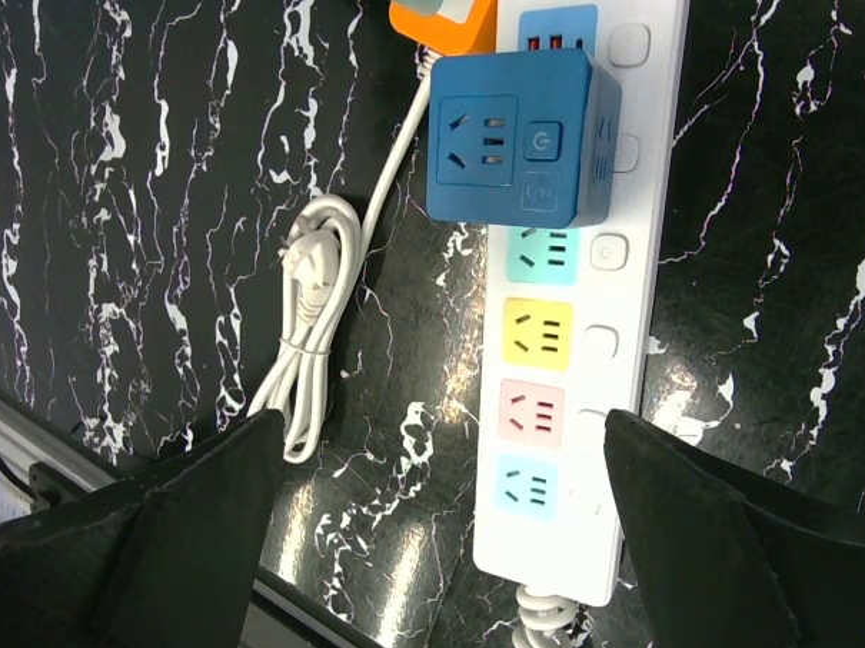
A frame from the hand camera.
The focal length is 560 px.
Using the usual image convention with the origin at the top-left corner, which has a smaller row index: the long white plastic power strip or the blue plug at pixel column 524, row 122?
the blue plug

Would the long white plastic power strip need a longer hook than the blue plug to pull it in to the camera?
yes

